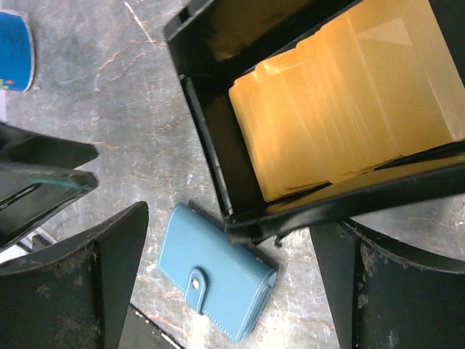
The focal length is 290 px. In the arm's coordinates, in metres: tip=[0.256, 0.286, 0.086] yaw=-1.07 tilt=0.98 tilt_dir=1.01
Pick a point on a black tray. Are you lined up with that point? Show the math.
Black tray: at (219, 39)
Where the gripper would land, going straight down: (274, 196)
Gap right in the image ≈ -0.017 m
Gap up in the image ≈ 0.095 m
Image right, in the arm's axes = (cos(yaw), sin(yaw)) = (cos(-1.07), sin(-1.07)) = (0.480, -0.877)
Image up, in the arm's axes = (-sin(yaw), cos(yaw)) = (0.877, 0.480)
Move = gap right × image right + gap up × image up = -0.017 × (0.480, -0.877) + 0.095 × (0.877, 0.480) = (0.075, 0.061) m
New position = tip + move = (0.256, 0.286) + (0.075, 0.061) = (0.331, 0.347) m
Length of the move = √(0.075² + 0.061²) = 0.097 m
Lined up (within 0.02 m)? 0.097 ≥ 0.02, so no
